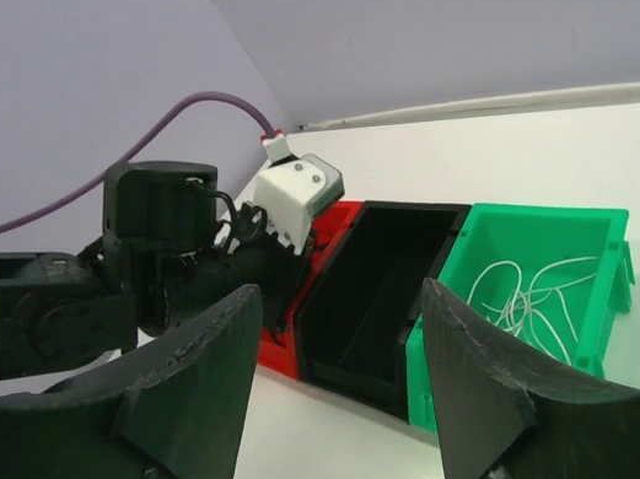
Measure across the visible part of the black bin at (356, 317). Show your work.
Real size ≈ 17.6 cm
Edges: (343, 394), (401, 202)
Size in pixels = √((401 - 343)² + (394 - 202)²) = 201 px
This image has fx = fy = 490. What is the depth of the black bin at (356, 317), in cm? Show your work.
Distance from the camera = focal length × real size / size in pixels = 490 × 17.6 / 201 = 42.9 cm
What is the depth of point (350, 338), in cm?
46.8
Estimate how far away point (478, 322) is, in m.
0.107
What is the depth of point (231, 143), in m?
0.801
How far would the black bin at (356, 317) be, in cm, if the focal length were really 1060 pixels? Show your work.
Distance from the camera = focal length × real size / size in pixels = 1060 × 17.6 / 201 = 92.8 cm
